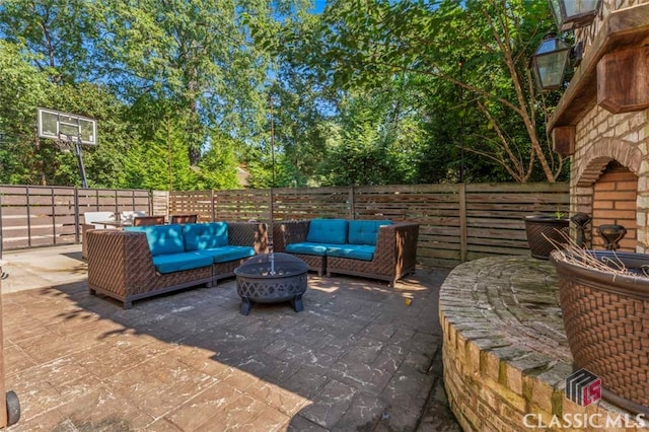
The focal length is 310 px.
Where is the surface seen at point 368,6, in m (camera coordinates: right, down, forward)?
(0.59, -2.82, 4.23)

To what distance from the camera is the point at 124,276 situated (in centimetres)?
331

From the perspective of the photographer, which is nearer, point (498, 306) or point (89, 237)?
point (498, 306)

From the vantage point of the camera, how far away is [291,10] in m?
15.9

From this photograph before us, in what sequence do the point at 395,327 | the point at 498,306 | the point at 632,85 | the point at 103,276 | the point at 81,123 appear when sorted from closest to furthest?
the point at 632,85 → the point at 498,306 → the point at 395,327 → the point at 103,276 → the point at 81,123

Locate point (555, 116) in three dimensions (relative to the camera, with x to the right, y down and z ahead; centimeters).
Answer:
(222, -96, 302)

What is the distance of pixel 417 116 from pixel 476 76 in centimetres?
258

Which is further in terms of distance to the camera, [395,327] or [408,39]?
[408,39]

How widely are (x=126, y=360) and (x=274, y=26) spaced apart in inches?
223

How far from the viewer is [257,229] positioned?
16.2 ft

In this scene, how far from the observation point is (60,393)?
1.88 m

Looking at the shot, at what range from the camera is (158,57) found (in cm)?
1321

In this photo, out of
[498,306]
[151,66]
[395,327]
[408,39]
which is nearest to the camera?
[498,306]

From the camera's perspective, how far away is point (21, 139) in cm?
1251

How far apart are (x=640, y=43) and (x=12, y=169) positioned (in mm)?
17952

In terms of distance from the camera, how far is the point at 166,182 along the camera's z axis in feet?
36.0

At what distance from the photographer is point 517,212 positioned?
15.5 feet

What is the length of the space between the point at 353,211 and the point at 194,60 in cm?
1204

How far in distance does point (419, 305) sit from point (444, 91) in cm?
404

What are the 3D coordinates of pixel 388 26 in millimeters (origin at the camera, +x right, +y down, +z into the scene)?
(855, -2511, 4172)

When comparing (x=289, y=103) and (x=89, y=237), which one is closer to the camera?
(x=89, y=237)

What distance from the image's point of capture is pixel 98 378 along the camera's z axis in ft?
6.65

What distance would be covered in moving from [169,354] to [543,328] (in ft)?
8.15
